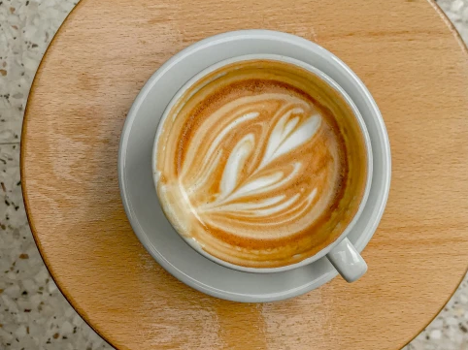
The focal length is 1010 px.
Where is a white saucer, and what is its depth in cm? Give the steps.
Location: (144, 178)
Endpoints: (190, 285), (285, 35)
Size in pixels = √((285 − 190)² + (285 − 35)²) = 267 px
True size ≈ 15.2 cm
Depth = focal length × true size ÷ size in pixels = 1010 × 15.2 ÷ 267 = 57.5 cm
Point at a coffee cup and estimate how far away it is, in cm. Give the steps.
Location: (265, 165)
Endpoints: (185, 83), (364, 271)
Size in pixels = √((364 − 185)² + (271 − 83)²) = 260 px
True size ≈ 14.6 cm
Depth = focal length × true size ÷ size in pixels = 1010 × 14.6 ÷ 260 = 56.7 cm
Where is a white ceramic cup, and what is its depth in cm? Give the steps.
Location: (337, 246)
Endpoints: (215, 64), (352, 281)
Size in pixels = √((352 − 215)² + (281 − 64)²) = 257 px
True size ≈ 13.8 cm
Depth = focal length × true size ÷ size in pixels = 1010 × 13.8 ÷ 257 = 54.2 cm
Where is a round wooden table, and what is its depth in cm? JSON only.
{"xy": [313, 12], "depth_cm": 59.8}
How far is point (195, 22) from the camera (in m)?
0.597
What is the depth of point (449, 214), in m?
0.605
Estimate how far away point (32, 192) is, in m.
0.595
